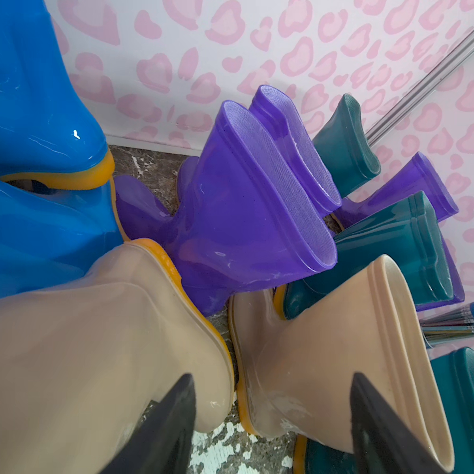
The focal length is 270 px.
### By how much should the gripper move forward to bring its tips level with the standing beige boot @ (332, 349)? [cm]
13.3 centimetres

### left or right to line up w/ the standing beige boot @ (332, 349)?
right

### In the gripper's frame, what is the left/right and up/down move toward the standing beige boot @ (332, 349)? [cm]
right 6.3 centimetres; down 13.3 centimetres

